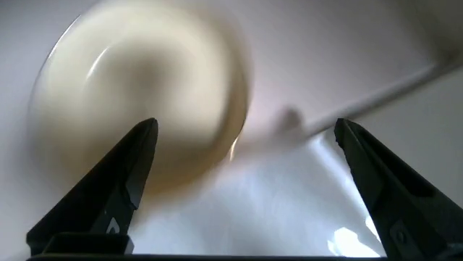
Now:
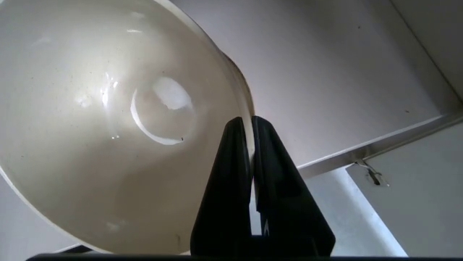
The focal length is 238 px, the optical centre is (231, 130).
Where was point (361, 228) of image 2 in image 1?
[336, 193]
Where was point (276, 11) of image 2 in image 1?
out of view
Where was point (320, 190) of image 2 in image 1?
[295, 161]
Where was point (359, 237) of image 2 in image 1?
[334, 201]
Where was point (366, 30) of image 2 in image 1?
out of view
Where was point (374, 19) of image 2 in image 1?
out of view
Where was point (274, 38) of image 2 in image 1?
out of view
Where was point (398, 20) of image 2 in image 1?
out of view
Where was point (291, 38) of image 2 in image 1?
out of view
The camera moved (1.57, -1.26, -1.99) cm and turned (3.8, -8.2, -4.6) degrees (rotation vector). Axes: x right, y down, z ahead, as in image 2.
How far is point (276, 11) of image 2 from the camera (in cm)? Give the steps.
Match in image 1: out of view, so can't triangulate
Depth by eye ≈ 19.7 cm
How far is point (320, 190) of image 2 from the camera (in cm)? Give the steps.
Match in image 1: (295, 161)
Lens distortion: small
Without the rotation = (295, 161) rotated by (-3.8, 8.2, 4.6) degrees = (331, 186)
Shift in x = 331 - 320 = 11 px
Pixels from centre = 331 - 231 = 100 px
Depth = (focal length · move right - pixels from centre · move ahead) / shift = (238 · 1.57 - 100 · (-1.99)) / 11 = (373.66 - (-199)) / 11 = 572.66 / 11 = 52.1 cm
